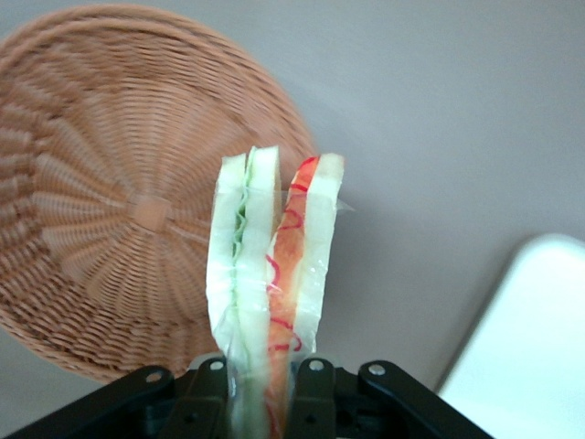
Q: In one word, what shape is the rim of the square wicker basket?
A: Round
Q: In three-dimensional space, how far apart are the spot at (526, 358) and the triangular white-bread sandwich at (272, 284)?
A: Measured in 3D, the distance from the spot at (526, 358) to the triangular white-bread sandwich at (272, 284) is 12.9 inches.
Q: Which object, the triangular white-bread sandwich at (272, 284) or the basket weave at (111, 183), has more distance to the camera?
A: Depth comparison of the triangular white-bread sandwich at (272, 284) and the basket weave at (111, 183): the farther is the basket weave.
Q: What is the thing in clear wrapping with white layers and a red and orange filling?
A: It is a sandwich.
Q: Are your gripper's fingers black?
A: Yes, the gripper fingers are black.
